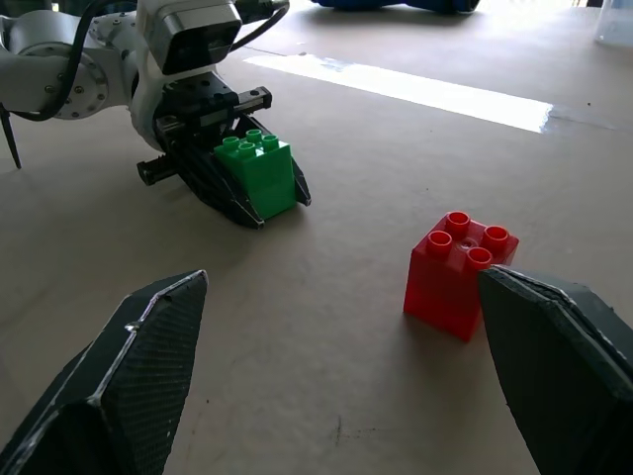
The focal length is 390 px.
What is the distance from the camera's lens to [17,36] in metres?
0.255

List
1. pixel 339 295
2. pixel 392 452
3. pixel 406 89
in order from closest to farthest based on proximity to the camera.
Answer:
pixel 392 452
pixel 339 295
pixel 406 89

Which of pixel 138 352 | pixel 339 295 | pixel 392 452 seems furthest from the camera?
pixel 339 295

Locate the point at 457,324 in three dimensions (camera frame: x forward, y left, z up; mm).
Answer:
(161, -61, -35)

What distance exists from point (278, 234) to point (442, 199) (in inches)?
3.94

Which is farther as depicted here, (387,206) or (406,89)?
(406,89)

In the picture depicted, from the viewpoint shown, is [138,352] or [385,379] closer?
[138,352]

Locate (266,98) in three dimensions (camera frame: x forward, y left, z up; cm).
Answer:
(27.0, 3.1, 9.8)

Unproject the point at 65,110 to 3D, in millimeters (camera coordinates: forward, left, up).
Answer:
(280, 179, 94)

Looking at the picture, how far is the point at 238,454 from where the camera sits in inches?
5.22

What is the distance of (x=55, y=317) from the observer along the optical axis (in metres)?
0.185

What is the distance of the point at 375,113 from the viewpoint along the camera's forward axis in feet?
1.086

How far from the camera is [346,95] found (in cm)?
36.7

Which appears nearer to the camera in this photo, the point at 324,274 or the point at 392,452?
the point at 392,452

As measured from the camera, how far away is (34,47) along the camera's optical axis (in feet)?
0.819

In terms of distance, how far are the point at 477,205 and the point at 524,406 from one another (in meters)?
0.167

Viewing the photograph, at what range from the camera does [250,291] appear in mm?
189

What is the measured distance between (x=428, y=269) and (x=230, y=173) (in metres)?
0.129

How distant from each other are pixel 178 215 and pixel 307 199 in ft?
0.269

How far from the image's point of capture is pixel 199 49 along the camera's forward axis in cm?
22.1

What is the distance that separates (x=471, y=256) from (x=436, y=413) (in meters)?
0.058

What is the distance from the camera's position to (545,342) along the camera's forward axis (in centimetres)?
7.0

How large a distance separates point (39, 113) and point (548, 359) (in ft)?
1.089
